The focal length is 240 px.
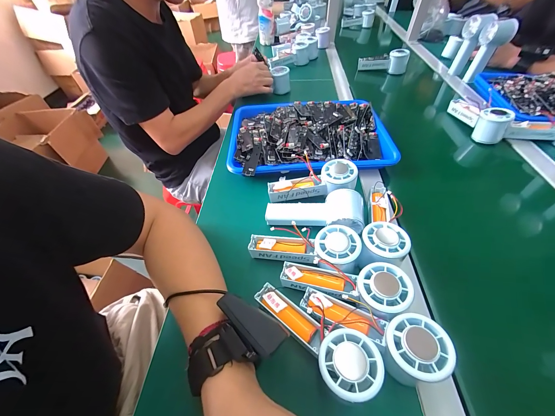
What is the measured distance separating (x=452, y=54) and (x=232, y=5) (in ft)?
3.637

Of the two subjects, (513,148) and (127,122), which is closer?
(513,148)

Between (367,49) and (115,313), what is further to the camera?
(367,49)

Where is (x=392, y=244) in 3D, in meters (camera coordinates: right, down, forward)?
(0.145, 0.046, 0.297)

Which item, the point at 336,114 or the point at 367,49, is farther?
the point at 367,49

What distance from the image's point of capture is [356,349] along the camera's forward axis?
0.224 meters

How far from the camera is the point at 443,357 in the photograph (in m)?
0.219

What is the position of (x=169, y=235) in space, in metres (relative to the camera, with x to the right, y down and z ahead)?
(-0.133, 0.034, 0.291)

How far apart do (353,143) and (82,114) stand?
6.675 ft

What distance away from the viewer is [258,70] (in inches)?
25.62

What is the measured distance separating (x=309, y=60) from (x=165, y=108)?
0.594 meters

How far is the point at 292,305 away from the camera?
0.278m

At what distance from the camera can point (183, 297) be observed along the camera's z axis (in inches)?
10.13

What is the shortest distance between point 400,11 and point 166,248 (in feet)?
6.396

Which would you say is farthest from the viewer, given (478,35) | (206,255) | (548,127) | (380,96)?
(380,96)

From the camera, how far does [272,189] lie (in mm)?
413

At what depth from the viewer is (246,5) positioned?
122.5 centimetres

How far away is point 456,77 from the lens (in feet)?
2.467

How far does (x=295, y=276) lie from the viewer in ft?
0.993

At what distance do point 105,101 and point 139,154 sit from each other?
0.210m

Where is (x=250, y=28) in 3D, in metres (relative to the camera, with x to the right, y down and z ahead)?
(-0.149, -0.983, 1.288)

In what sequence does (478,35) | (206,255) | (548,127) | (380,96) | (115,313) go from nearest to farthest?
(206,255), (115,313), (548,127), (478,35), (380,96)

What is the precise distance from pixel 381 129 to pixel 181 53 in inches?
26.74
